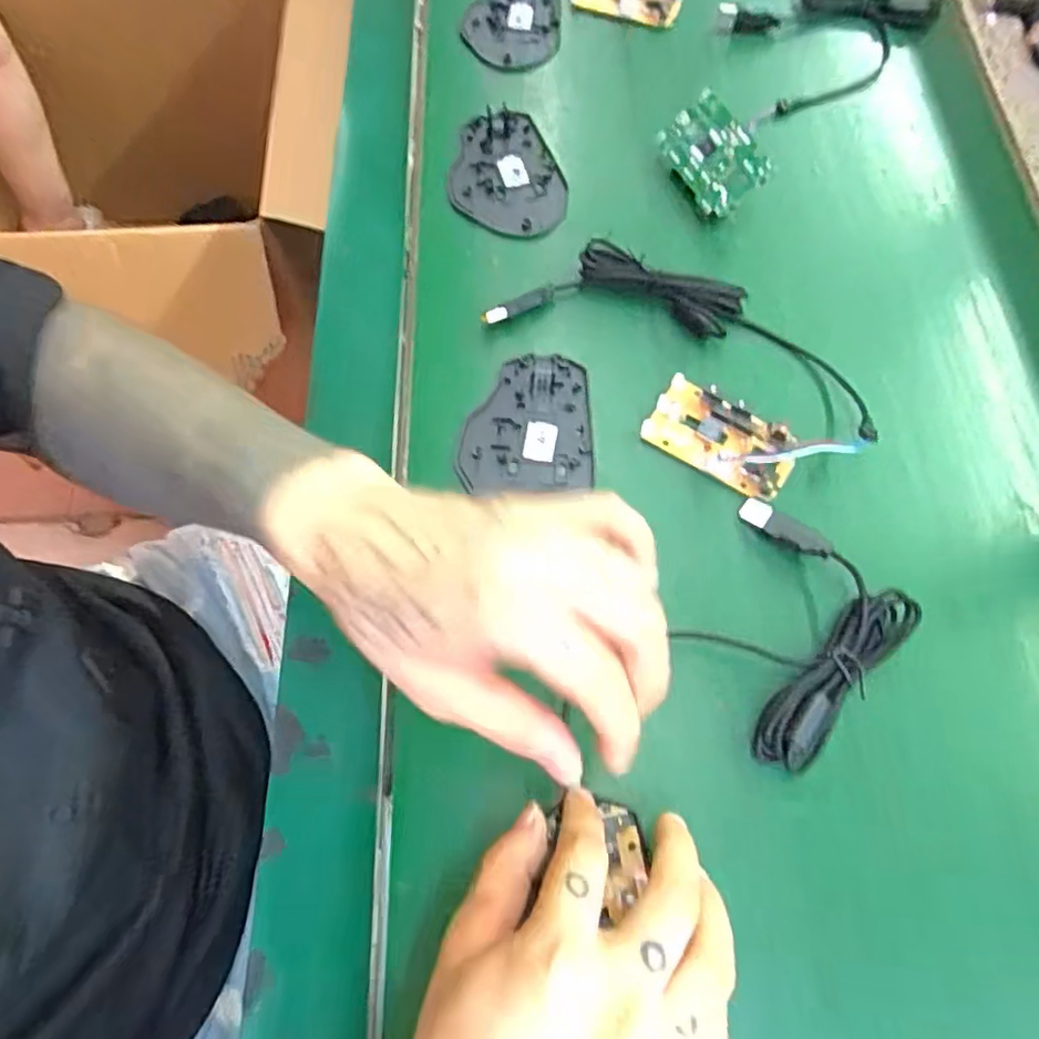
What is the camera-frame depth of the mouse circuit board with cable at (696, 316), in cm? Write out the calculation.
Edge pixels: (532, 289), (873, 443)
Real span across the line of sight ≈ 21.2 cm
Apparent span = √((873 - 532)² + (443 - 289)²) = 374 px
Focal length ≈ 670 px
Depth = focal length · real span / apparent span = 670 · 21.2 / 374 = 38.0 cm
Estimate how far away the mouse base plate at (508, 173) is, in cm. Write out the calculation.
Edge pixels: (507, 108), (507, 237)
Real span across the line of sight ≈ 8.6 cm
Apparent span = 237 - 108 = 129 px
Depth = focal length · real span / apparent span = 670 · 8.6 / 129 = 44.7 cm
